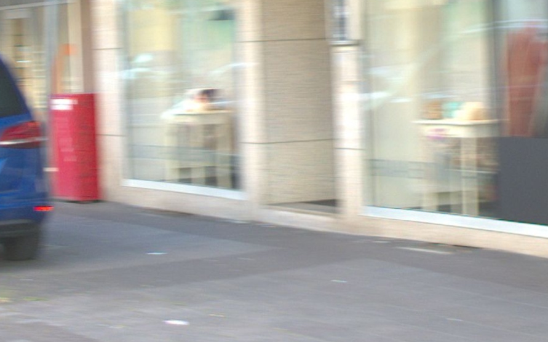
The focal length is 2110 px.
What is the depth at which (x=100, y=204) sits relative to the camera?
20.7 meters

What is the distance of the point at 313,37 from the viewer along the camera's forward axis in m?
18.0

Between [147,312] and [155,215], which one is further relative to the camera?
[155,215]

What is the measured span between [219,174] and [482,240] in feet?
22.1

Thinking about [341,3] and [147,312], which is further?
[341,3]

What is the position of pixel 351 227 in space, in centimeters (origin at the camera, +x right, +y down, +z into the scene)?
(61, 45, 1671)

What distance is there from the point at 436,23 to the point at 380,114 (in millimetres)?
843

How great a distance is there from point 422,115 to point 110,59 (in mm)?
6337

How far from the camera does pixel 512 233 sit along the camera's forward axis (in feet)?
47.5

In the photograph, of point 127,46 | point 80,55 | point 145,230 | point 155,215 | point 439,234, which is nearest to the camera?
point 439,234

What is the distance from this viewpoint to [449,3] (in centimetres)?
1634

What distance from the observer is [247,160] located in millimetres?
21748

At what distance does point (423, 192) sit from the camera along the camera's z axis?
16.4m

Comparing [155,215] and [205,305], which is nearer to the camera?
[205,305]

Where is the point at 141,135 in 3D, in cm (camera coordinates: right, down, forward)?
(-132, -35, 2090)

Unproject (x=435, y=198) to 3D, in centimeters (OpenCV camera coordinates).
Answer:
(126, 21, 1640)

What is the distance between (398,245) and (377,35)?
74.9 inches

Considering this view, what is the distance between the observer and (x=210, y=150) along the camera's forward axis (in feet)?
69.2

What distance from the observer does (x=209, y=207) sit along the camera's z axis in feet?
63.9

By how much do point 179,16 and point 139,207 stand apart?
2.25 m

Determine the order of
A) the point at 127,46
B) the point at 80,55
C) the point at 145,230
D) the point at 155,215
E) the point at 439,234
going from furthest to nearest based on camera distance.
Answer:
1. the point at 80,55
2. the point at 127,46
3. the point at 155,215
4. the point at 145,230
5. the point at 439,234

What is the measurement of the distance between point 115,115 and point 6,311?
8.72 metres

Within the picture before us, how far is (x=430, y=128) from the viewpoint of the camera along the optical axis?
16.5 meters
